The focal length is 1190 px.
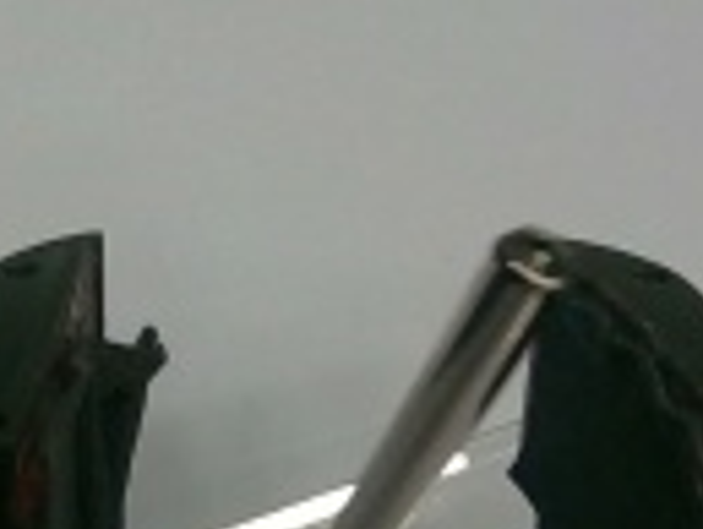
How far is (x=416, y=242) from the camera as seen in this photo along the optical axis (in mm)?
183

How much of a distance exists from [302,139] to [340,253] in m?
0.024

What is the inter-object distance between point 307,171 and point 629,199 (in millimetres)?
57

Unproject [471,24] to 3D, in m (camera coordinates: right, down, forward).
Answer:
(0.021, -0.044, 0.225)

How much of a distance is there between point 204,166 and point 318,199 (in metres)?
0.018

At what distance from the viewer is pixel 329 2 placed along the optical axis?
0.707ft

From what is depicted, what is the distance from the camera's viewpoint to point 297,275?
0.171 meters

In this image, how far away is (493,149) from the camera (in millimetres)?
203

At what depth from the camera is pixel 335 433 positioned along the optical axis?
15.5 cm

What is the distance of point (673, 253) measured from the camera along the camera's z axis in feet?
0.656

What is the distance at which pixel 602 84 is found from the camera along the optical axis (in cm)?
22.5

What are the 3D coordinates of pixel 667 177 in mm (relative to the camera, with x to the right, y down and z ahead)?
(54, -15, 212)

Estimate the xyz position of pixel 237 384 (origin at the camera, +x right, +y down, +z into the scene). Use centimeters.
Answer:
(-1.5, 1.6, 15.4)

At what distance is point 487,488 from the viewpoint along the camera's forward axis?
15.5 centimetres

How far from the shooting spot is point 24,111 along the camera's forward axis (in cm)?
17.5
